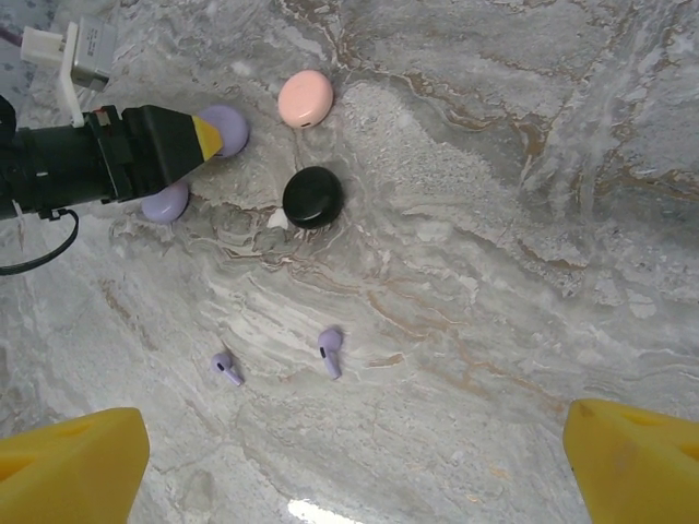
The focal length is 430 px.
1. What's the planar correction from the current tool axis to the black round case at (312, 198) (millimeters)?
31 mm left, then 24 mm down.
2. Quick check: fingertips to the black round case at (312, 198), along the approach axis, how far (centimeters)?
Approximately 23.8 cm.
